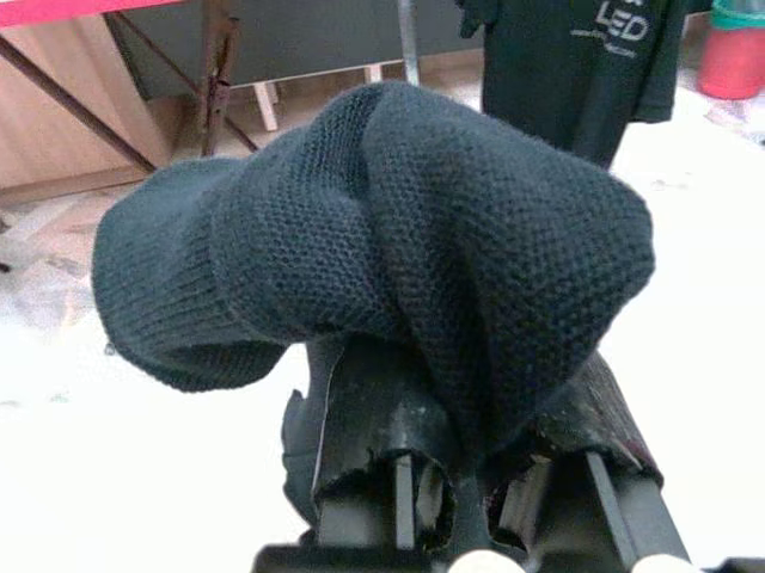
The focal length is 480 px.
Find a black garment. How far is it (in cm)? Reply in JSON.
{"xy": [617, 68], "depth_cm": 79.8}
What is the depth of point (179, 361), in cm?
8.9
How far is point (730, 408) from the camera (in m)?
0.84
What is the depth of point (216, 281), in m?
0.07
